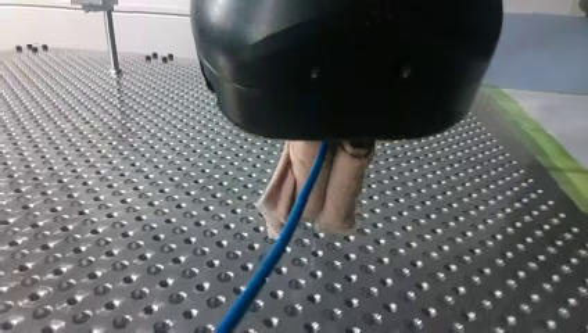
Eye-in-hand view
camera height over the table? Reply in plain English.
It's 15.5 cm up.
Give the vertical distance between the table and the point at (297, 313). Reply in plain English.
Its height is 0.0 cm.
